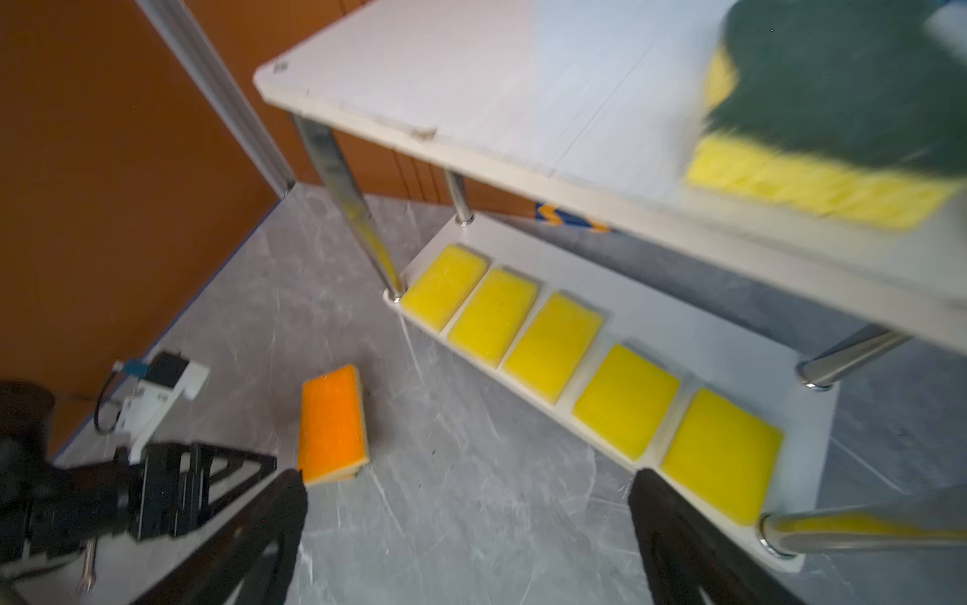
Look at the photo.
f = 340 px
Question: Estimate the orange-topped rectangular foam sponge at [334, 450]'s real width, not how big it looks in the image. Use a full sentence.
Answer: The true width of the orange-topped rectangular foam sponge at [334, 450] is 8 centimetres.

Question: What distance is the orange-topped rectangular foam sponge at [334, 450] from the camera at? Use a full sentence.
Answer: Seen from the camera, the orange-topped rectangular foam sponge at [334, 450] lies at a depth of 39 centimetres.

